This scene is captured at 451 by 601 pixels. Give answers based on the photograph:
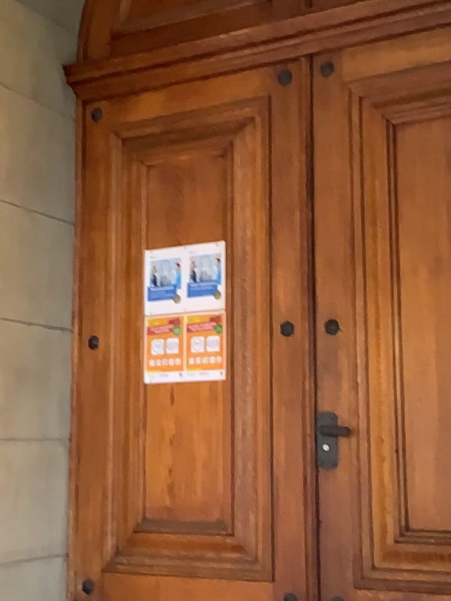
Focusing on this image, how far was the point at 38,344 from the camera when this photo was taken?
4.50 m

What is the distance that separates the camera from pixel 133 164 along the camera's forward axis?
15.3 feet

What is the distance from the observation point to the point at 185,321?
173 inches

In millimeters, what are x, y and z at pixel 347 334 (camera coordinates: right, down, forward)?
(490, 139, 4038)

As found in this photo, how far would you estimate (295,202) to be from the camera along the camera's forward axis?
4242 millimetres

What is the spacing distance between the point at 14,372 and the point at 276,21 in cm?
188

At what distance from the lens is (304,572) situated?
13.2 feet

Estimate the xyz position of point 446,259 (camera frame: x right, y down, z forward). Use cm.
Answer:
(86, -16, 387)

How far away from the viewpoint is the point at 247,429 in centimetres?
420

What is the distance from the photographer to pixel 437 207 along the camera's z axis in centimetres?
392

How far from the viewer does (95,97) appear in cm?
480

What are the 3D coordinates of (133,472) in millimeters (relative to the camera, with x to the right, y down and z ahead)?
(-403, 758, 4441)

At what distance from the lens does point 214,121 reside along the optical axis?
4484 millimetres
